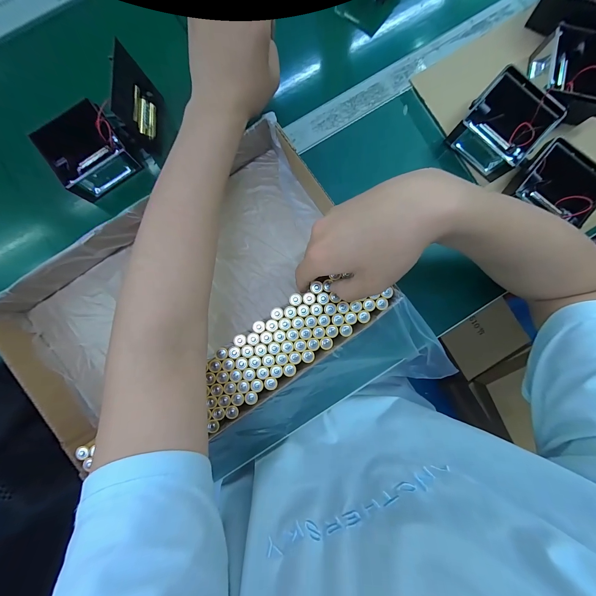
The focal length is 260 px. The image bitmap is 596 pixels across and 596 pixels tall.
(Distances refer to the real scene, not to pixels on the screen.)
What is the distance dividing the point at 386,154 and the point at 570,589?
40.9 cm

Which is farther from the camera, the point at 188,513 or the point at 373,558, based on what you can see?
the point at 373,558

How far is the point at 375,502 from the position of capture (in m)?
0.228

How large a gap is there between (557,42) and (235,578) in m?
0.625

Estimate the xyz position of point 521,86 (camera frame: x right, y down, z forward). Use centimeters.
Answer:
(26.5, -25.1, 30.7)

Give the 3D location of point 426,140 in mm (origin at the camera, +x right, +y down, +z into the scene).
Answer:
(172, -210, 346)

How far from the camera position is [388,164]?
0.351 metres

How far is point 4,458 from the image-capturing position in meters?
0.241

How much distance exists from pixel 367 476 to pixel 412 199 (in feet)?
0.889

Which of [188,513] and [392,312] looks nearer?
[188,513]

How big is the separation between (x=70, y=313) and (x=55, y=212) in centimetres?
123.1

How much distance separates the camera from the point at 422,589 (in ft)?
0.488

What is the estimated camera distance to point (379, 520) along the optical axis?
209 millimetres

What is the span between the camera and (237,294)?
327mm

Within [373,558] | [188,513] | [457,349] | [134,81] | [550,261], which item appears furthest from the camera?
[457,349]

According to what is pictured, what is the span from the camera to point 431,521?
0.622ft

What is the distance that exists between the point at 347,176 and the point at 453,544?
1.223 feet

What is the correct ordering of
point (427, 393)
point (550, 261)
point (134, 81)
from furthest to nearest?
point (427, 393), point (134, 81), point (550, 261)

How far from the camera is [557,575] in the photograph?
0.140m

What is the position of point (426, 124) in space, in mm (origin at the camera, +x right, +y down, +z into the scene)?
(173, -233, 348)

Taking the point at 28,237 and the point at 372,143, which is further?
the point at 28,237

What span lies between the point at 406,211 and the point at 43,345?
1.387 feet

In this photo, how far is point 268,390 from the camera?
276 millimetres
